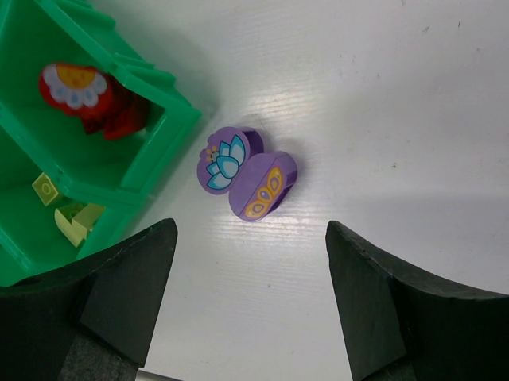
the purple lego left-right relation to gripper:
left
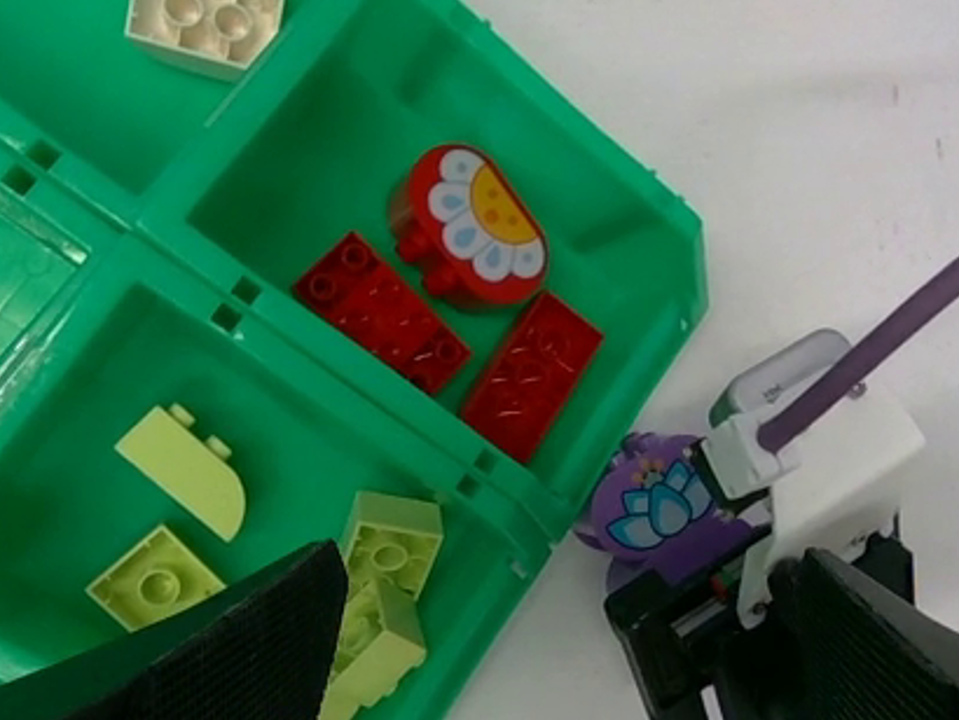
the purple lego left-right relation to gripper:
right
